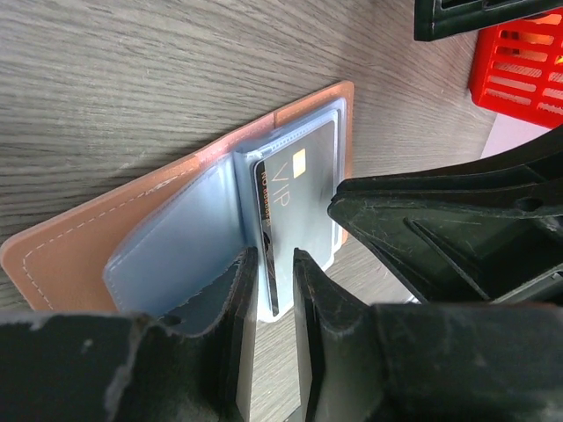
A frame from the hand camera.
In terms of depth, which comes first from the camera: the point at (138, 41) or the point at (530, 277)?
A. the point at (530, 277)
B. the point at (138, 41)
B
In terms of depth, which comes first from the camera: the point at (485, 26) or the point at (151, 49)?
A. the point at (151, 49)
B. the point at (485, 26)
A
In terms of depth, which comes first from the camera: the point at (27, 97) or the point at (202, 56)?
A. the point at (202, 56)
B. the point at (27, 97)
B
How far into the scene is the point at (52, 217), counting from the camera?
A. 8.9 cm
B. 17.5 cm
A
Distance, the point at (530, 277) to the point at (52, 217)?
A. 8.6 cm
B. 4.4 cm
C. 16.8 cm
C
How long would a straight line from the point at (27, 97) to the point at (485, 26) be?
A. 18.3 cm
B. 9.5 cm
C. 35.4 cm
A
